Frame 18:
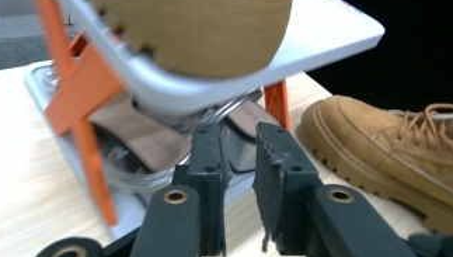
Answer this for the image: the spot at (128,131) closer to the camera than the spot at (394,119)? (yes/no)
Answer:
Yes
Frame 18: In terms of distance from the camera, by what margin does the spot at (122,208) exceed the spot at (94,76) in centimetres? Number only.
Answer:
8
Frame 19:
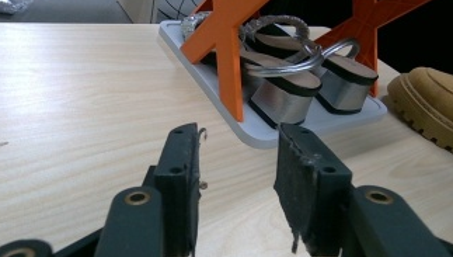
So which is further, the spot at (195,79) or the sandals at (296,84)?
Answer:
spot at (195,79)
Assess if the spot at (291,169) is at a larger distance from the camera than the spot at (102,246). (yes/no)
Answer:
Yes
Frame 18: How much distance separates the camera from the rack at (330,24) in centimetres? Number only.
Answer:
24
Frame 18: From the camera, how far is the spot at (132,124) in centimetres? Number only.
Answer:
27
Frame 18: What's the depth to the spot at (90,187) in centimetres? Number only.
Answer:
24
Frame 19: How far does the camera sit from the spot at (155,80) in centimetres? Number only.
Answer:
34
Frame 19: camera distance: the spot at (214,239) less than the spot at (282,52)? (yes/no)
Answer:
Yes
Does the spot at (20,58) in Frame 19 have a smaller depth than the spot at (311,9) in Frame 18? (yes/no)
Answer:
No
